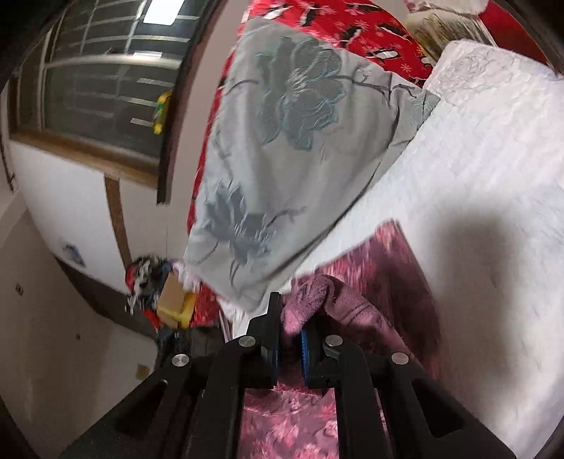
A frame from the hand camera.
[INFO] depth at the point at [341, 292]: 10.3 cm
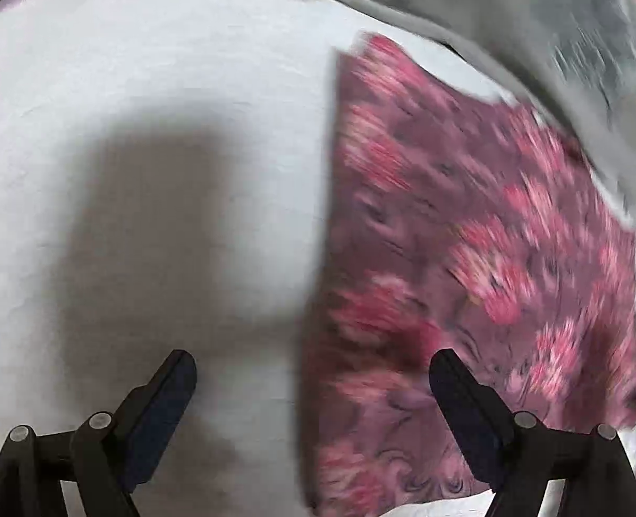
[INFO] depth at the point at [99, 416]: 6.6 cm
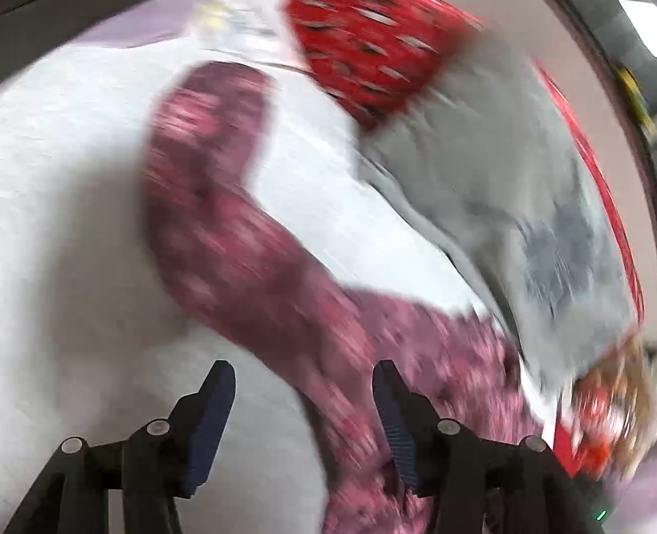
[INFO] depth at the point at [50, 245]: 12.7 cm
